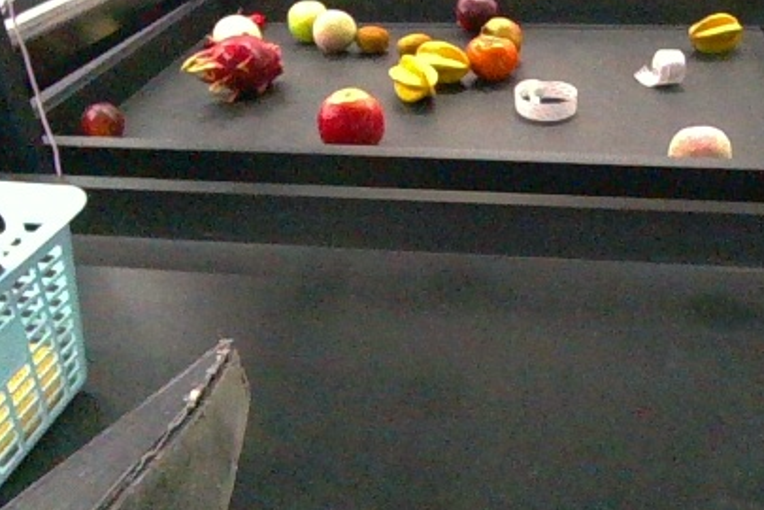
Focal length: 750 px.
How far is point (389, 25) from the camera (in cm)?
155.9
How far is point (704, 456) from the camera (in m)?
0.604
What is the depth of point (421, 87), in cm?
119.4
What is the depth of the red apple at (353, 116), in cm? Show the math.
Physical size ≈ 9.2 cm
Opposite edges: (317, 116), (383, 116)
Apparent size = 383 - 317 = 66 px
Distance from the camera = focal length × physical size / apparent size = 750 × 9.2 / 66 = 104.5 cm
